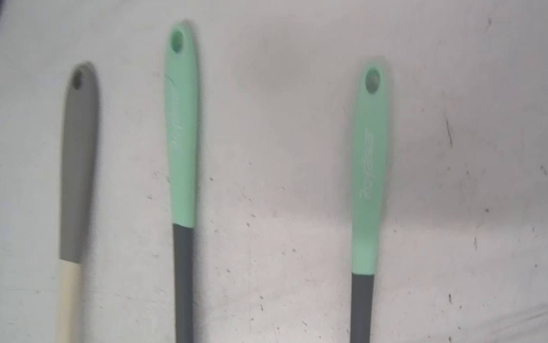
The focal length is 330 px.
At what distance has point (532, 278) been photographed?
0.515ft

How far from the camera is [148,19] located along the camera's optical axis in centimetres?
22.6

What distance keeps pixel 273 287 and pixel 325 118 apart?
0.325 ft

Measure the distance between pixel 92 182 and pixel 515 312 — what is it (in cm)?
26.5

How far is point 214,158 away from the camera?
0.683 ft

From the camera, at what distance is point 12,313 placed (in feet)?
0.770

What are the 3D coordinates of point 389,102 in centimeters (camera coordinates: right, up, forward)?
(6.6, 3.6, 18.5)

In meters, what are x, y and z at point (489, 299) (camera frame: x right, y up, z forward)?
(0.119, -0.065, 0.162)

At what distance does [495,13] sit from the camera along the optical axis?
0.175m

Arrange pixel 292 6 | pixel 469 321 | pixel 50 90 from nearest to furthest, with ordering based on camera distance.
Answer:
pixel 469 321, pixel 292 6, pixel 50 90

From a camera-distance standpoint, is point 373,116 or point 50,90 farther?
point 50,90

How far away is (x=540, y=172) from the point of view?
16.1 cm

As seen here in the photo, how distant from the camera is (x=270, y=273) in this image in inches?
7.61

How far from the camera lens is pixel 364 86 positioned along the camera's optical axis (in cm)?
18.8

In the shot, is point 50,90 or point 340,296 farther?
point 50,90

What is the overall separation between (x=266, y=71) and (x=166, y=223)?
0.107 m

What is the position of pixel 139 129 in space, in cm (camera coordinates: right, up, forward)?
(-8.4, 2.4, 22.2)

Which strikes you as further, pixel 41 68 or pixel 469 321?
pixel 41 68

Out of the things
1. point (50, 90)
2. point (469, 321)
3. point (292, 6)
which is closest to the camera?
point (469, 321)

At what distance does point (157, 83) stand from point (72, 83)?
0.190 ft

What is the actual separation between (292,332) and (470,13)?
19.8 centimetres

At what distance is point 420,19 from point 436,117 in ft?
0.172

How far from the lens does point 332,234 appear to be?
0.186 m
